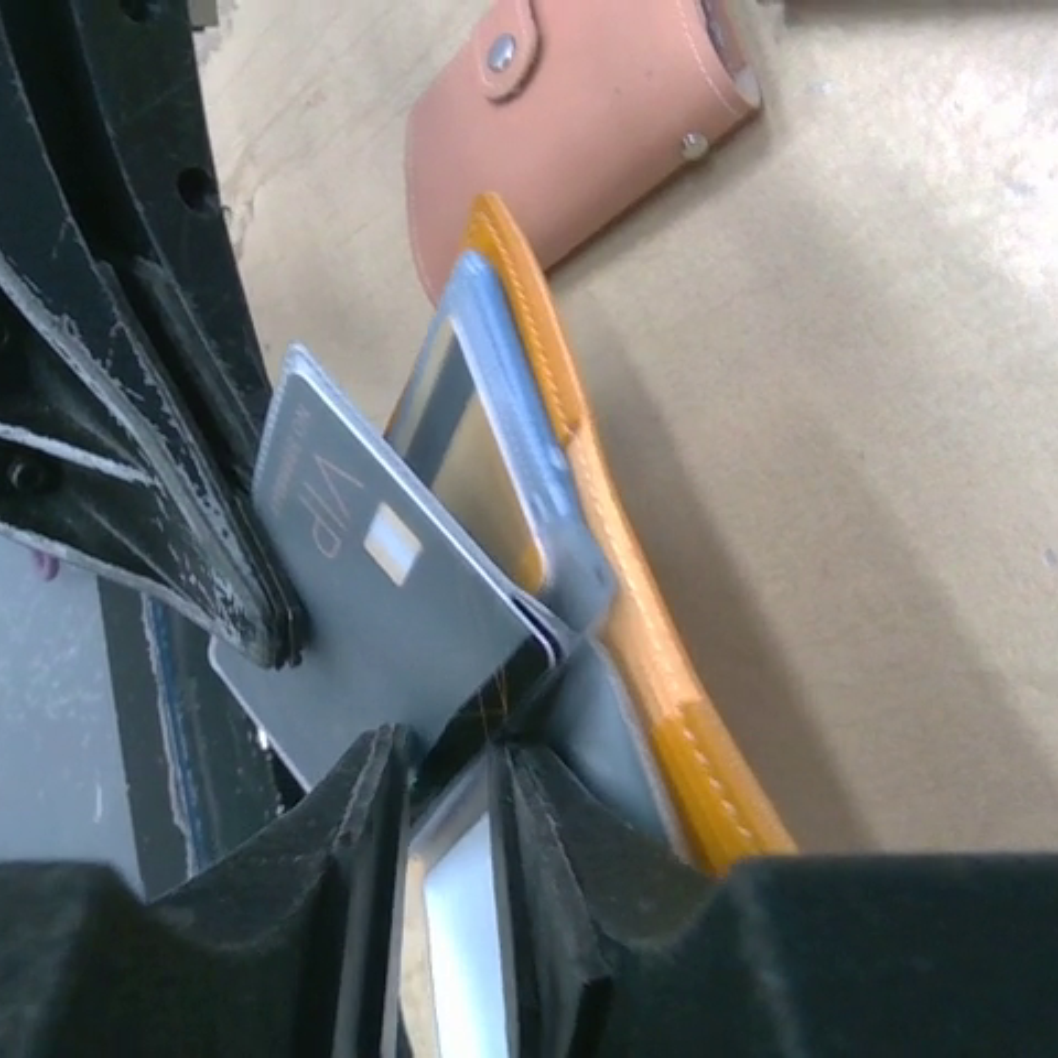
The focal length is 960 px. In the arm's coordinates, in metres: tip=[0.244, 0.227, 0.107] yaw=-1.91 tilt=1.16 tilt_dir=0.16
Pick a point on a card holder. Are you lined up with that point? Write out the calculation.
Card holder: at (591, 89)
Going straight down, the gripper lands at: (447, 774)
Error right in the picture ~ -0.020 m (as if seen from straight overhead; perspective puts the point's pixel right of the landing spot)
Error up in the picture ~ 0.164 m
Picture right, in the arm's axes = (cos(yaw), sin(yaw)) = (cos(-1.91), sin(-1.91)) = (-0.333, -0.943)
Picture up, in the arm's axes = (-sin(yaw), cos(yaw)) = (0.943, -0.333)
Move = error right * picture right + error up * picture up = -0.020 * (-0.333, -0.943) + 0.164 * (0.943, -0.333) = (0.161, -0.036) m
New position = tip + move = (0.244, 0.227) + (0.161, -0.036) = (0.405, 0.191) m
Length of the move = sqrt(0.161**2 + (-0.036)**2) = 0.165 m
Lined up (within 0.02 m)? 0.165 >= 0.02, so no
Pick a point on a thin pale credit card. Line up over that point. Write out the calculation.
Thin pale credit card: at (435, 640)
Going straight down, the gripper lands at: (447, 774)
Error right in the picture ~ 0.011 m
Error up in the picture ~ 0.019 m
Picture right, in the arm's axes = (cos(yaw), sin(yaw)) = (cos(-1.91), sin(-1.91)) = (-0.333, -0.943)
Picture up, in the arm's axes = (-sin(yaw), cos(yaw)) = (0.943, -0.333)
Move = error right * picture right + error up * picture up = 0.011 * (-0.333, -0.943) + 0.019 * (0.943, -0.333) = (0.014, -0.017) m
New position = tip + move = (0.244, 0.227) + (0.014, -0.017) = (0.258, 0.210) m
Length of the move = sqrt(0.014**2 + (-0.017)**2) = 0.022 m
Lined up already (within 0.02 m)? 0.022 >= 0.02, so no
